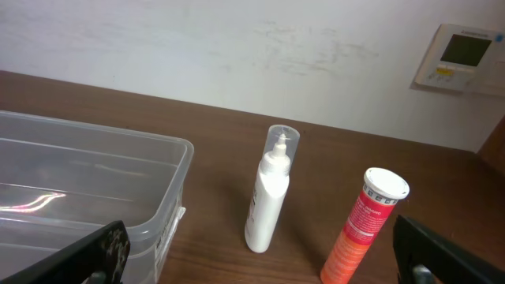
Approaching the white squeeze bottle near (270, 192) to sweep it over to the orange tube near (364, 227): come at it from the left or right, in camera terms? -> Left.
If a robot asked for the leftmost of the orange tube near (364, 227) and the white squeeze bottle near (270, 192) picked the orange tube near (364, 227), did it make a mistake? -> Yes.
